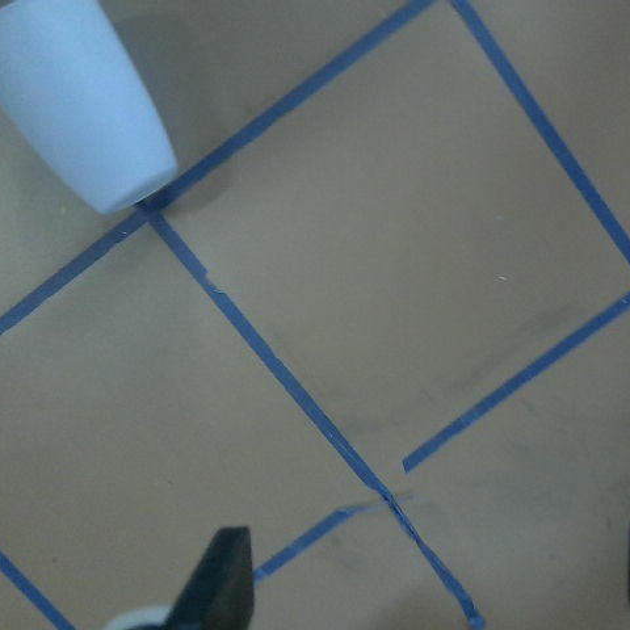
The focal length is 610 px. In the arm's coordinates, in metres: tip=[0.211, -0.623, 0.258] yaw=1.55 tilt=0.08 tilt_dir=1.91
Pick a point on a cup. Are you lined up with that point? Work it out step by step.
Cup: pixel (51, 59)
Spot straight below the gripper: (384, 372)
Error right in the image: about -0.174 m
Error up in the image: about 0.183 m
Image right, in the arm's axes = (cos(yaw), sin(yaw)) = (cos(1.55), sin(1.55)) = (0.021, 1.000)
Image up, in the arm's axes = (-sin(yaw), cos(yaw)) = (-1.000, 0.021)
Move = error right * image right + error up * image up = -0.174 * (0.021, 1.000) + 0.183 * (-1.000, 0.021) = (-0.187, -0.170) m
Target = tip + move = (0.211, -0.623) + (-0.187, -0.170) = (0.024, -0.793) m
Length of the move = sqrt((-0.187)^2 + (-0.170)^2) = 0.253 m
Lined up (within 0.02 m)? 0.253 >= 0.02, so no
